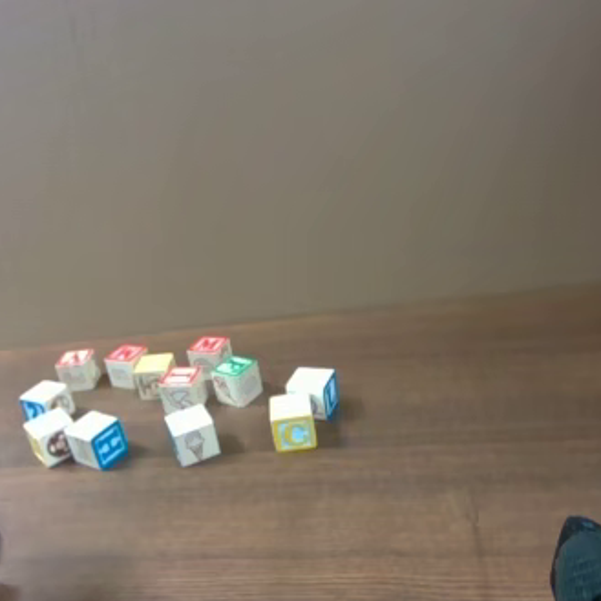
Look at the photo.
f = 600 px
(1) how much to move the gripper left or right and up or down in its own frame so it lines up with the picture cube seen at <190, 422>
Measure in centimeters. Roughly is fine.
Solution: In gripper coordinates, pointing the fingers straight at the picture cube seen at <190, 422> calls for a shift of 6 cm to the left and 17 cm down.
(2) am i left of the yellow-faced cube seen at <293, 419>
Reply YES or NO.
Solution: YES
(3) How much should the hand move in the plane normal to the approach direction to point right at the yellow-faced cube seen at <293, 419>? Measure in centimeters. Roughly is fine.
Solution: It's 2 cm to the right and 16 cm down.
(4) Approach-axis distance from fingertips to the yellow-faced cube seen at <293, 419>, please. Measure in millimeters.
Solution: About 282 mm along the axis.
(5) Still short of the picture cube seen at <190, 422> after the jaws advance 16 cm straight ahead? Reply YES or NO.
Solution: YES
